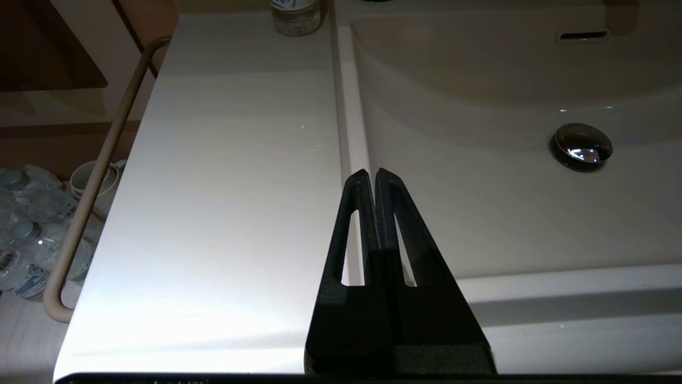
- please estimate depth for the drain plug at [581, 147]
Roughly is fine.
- 42 cm
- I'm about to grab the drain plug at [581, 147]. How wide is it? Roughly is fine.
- 6 cm
